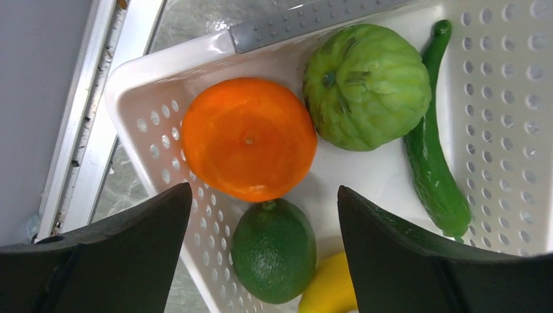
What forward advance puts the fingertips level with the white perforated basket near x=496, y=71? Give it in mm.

It's 62 millimeters.

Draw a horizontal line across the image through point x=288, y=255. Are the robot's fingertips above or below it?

In the image, the robot's fingertips are above point x=288, y=255.

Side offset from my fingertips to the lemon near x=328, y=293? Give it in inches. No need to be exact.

Should be 2 inches to the right.

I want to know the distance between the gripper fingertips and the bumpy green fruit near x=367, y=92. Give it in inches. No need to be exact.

Around 3 inches to the bumpy green fruit near x=367, y=92.

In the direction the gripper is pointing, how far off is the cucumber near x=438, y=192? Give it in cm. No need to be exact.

3 centimeters.

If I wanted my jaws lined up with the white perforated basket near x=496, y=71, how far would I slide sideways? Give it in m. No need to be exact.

About 0.13 meters to the right, I think.

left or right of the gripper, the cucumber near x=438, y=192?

right

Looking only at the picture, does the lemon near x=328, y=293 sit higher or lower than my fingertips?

In the picture, the lemon near x=328, y=293 appears lower than the fingertips.

